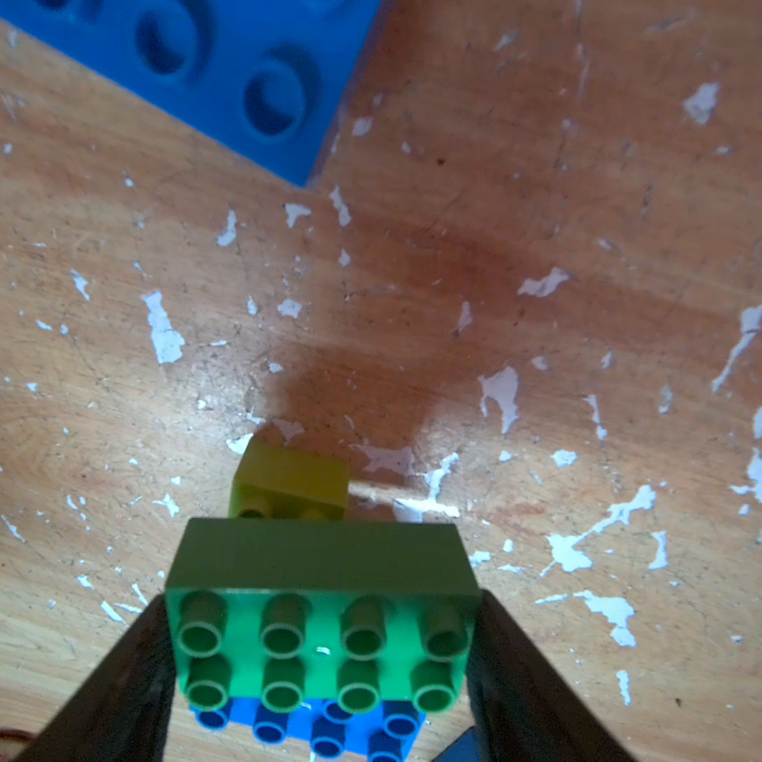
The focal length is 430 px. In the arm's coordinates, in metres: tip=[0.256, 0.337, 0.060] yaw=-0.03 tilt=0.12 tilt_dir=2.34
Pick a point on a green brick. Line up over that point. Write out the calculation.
Green brick: pixel (360, 585)
Spot straight below the gripper: (327, 616)
Offset right in the picture ≈ 0.006 m
Offset up in the picture ≈ 0.018 m
Picture right, in the arm's axes = (cos(yaw), sin(yaw)) = (cos(-0.03), sin(-0.03)) = (1.000, -0.030)
Picture up, in the arm's axes = (-sin(yaw), cos(yaw)) = (0.030, 1.000)
Move = offset right * picture right + offset up * picture up = 0.006 * (1.000, -0.030) + 0.018 * (0.030, 1.000) = (0.007, 0.018) m
New position = tip + move = (0.256, 0.337) + (0.007, 0.018) = (0.263, 0.355) m
Distance to move = sqrt(0.007^2 + 0.018^2) = 0.019 m
Lined up before the move (within 0.02 m)? 0.019 < 0.02, so yes
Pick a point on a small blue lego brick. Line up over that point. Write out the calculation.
Small blue lego brick: pixel (246, 67)
Spot straight below the gripper: (327, 616)
Offset right in the picture ≈ -0.012 m
Offset up in the picture ≈ 0.098 m
Picture right, in the arm's axes = (cos(yaw), sin(yaw)) = (cos(-0.03), sin(-0.03)) = (1.000, -0.030)
Picture up, in the arm's axes = (-sin(yaw), cos(yaw)) = (0.030, 1.000)
Move = offset right * picture right + offset up * picture up = -0.012 * (1.000, -0.030) + 0.098 * (0.030, 1.000) = (-0.009, 0.098) m
New position = tip + move = (0.256, 0.337) + (-0.009, 0.098) = (0.247, 0.435) m
Distance to move = sqrt((-0.009)^2 + 0.098^2) = 0.098 m
Lined up before the move (within 0.02 m)? 0.098 >= 0.02, so no
